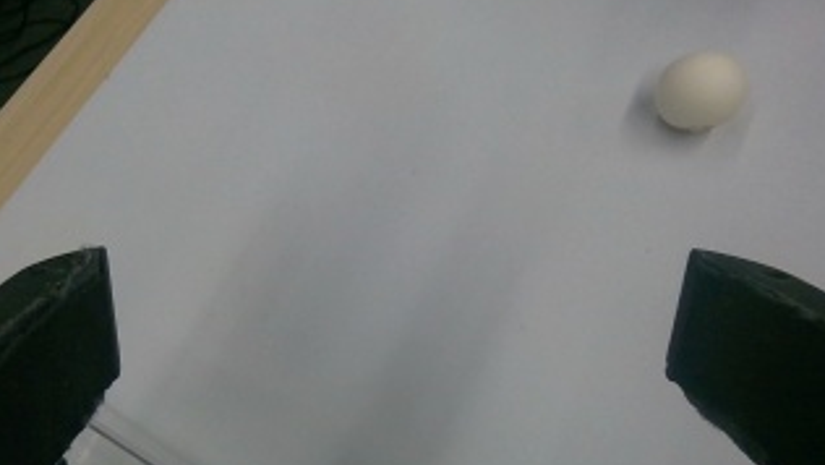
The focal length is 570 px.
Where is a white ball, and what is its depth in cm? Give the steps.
Pixel: (700, 92)
Opposite edges: (702, 53), (702, 129)
Size in pixels = 129 - 53 = 76 px
Real size ≈ 3.6 cm
Depth = focal length · real size / size in pixels = 570 · 3.6 / 76 = 27.0 cm
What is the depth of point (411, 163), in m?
0.324
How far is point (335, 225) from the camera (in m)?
0.316
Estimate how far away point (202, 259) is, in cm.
32.4
